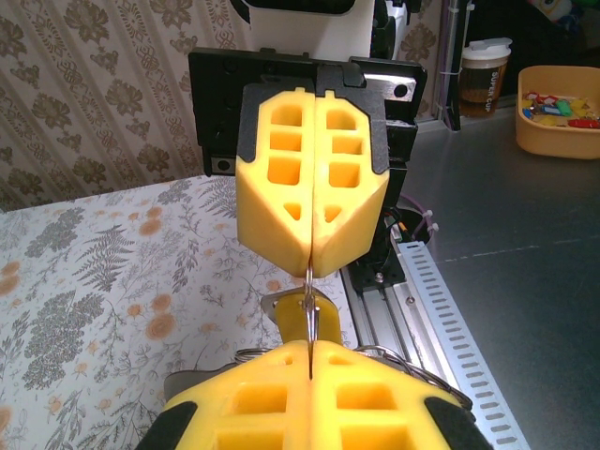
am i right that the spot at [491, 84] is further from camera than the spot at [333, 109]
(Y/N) Y
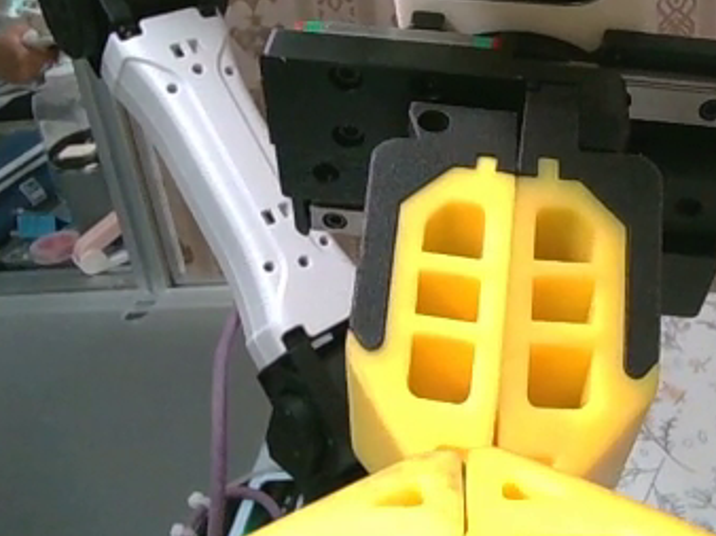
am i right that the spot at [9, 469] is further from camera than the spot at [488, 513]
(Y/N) Y
